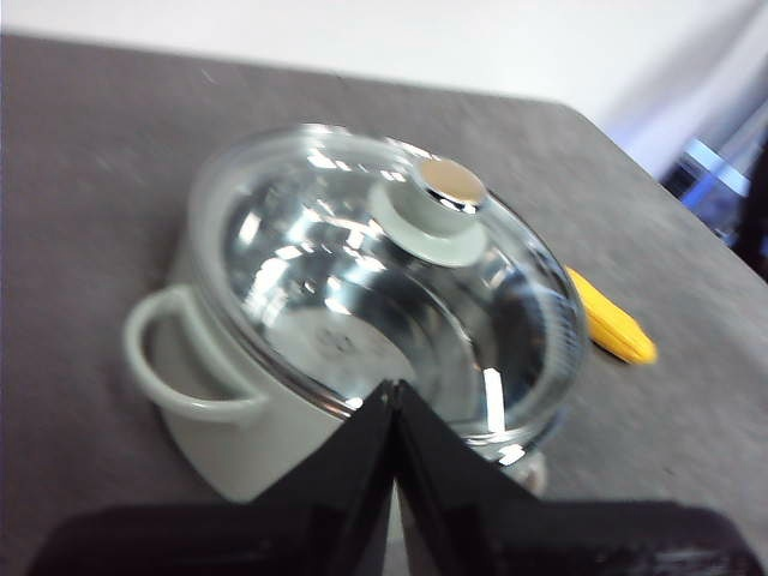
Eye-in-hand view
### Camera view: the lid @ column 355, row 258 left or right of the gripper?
Confirmed: left.

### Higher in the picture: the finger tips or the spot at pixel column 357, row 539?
The finger tips are higher in the picture.

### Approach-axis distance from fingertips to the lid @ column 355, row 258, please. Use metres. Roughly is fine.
Roughly 0.28 metres ahead of the tips.

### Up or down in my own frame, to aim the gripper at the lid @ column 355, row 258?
Move the gripper down.

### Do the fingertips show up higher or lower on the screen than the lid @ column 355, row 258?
The fingertips are lower in the frame.

